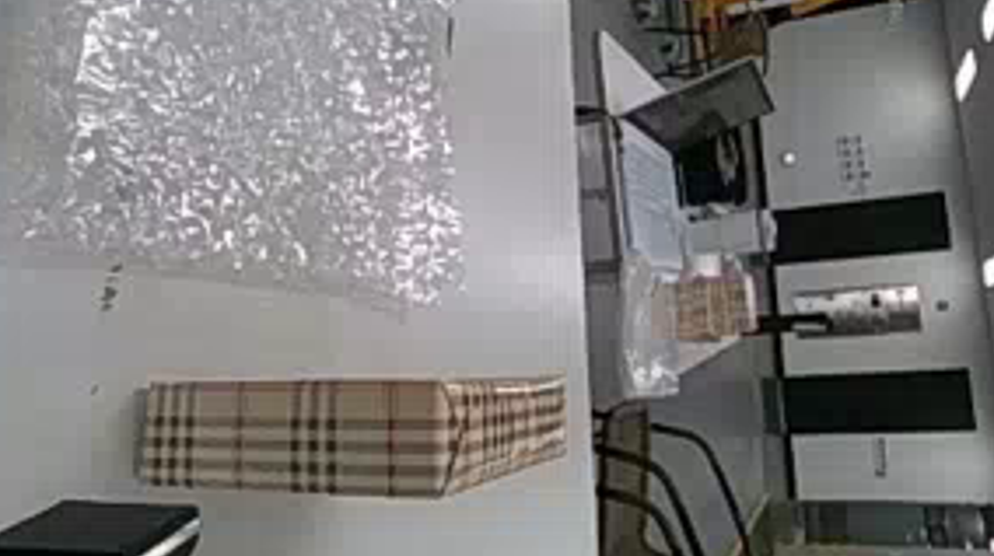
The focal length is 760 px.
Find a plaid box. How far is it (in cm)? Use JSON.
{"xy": [299, 438], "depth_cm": 21.4}
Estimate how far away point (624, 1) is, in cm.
439.8
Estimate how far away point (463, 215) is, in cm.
47.7
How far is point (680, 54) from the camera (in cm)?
546.5
